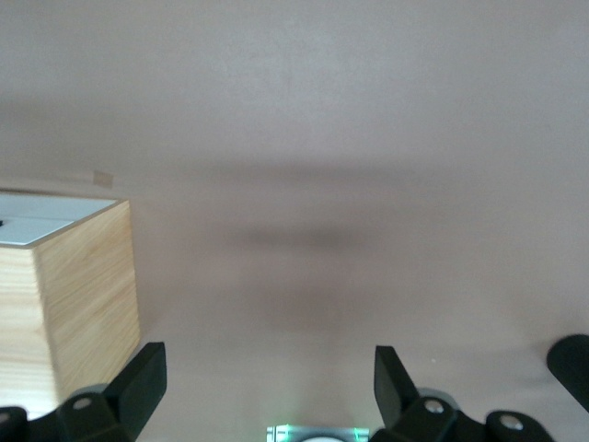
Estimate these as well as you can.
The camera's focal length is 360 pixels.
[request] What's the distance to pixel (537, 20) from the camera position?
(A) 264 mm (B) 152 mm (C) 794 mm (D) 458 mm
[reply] D
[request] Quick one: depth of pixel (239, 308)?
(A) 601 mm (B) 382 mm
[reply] A
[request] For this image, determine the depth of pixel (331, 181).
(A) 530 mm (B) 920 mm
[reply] A
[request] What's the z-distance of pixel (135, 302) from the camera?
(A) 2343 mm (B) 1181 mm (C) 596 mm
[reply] C
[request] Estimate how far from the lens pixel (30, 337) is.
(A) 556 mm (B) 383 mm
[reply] B
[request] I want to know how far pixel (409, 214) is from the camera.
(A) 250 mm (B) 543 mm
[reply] B
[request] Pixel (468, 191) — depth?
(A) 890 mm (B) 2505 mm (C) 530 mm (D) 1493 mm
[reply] C
